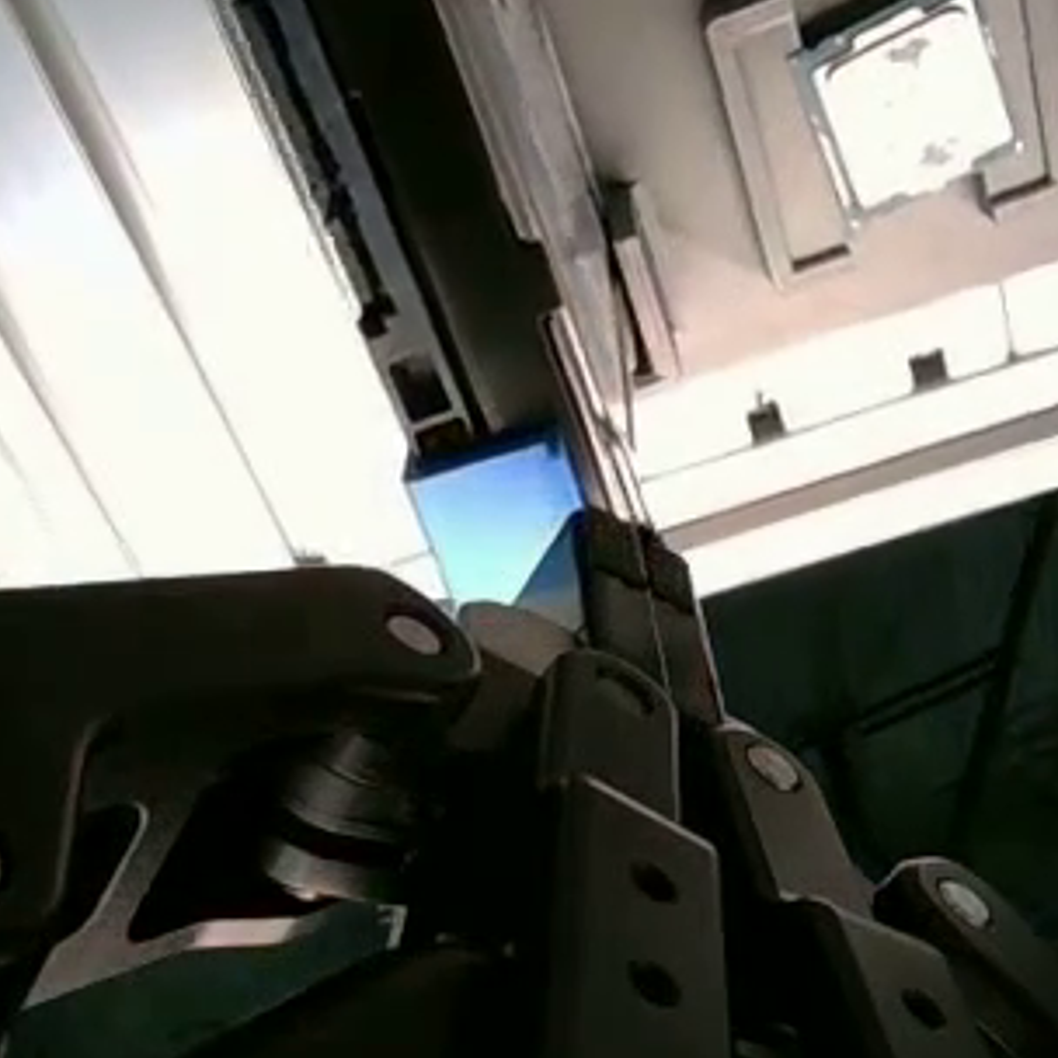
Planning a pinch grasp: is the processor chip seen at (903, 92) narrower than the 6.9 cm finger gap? yes
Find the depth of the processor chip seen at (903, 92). 27.4 cm
